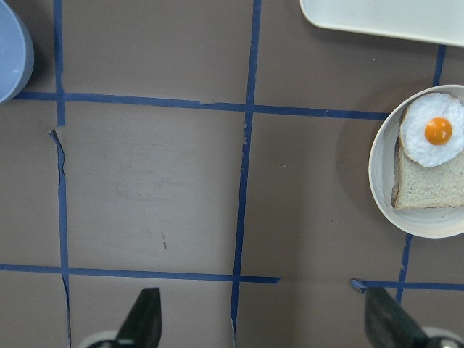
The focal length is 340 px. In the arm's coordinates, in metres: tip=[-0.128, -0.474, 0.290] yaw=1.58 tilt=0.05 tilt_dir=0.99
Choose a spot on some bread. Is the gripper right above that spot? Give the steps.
Bread: at (421, 186)
Going straight down, the gripper lands at: (235, 187)
Offset right in the picture ≈ 0.243 m
Offset up in the picture ≈ -0.003 m
Picture right, in the arm's axes = (cos(yaw), sin(yaw)) = (cos(1.58), sin(1.58)) = (-0.009, 1.000)
Picture up, in the arm's axes = (-sin(yaw), cos(yaw)) = (-1.000, -0.009)
Move = offset right * picture right + offset up * picture up = 0.243 * (-0.009, 1.000) + (-0.003) * (-1.000, -0.009) = (0.001, 0.243) m
New position = tip + move = (-0.128, -0.474) + (0.001, 0.243) = (-0.127, -0.231) m
Length of the move = sqrt(0.001^2 + 0.243^2) = 0.243 m
Lined up (within 0.02 m)? 0.243 >= 0.02, so no
